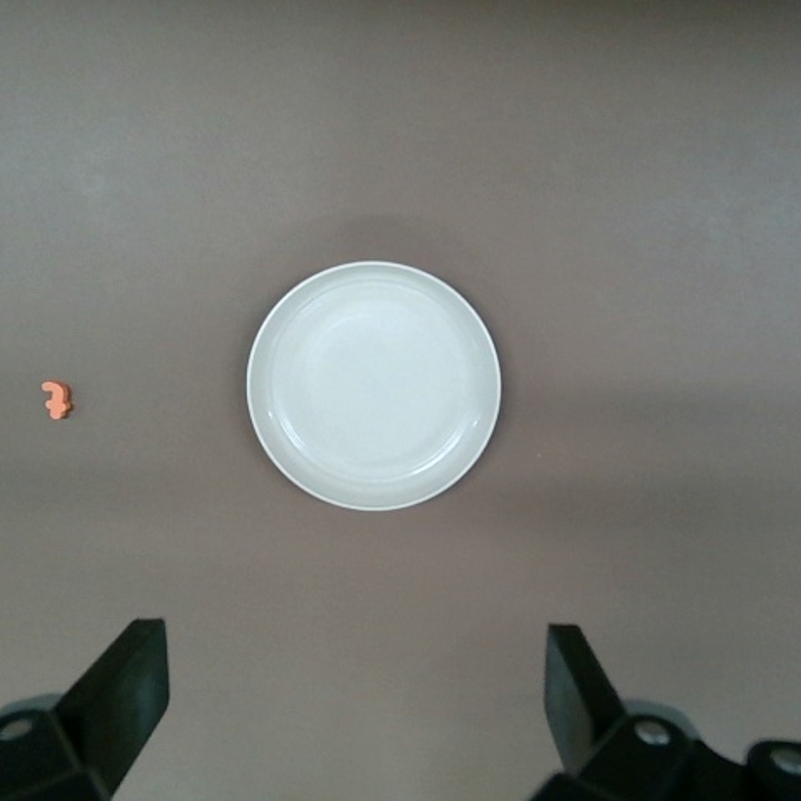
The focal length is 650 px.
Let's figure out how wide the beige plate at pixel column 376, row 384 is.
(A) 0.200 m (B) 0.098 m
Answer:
A
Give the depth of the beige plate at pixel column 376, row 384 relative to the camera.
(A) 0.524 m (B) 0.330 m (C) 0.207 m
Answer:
A
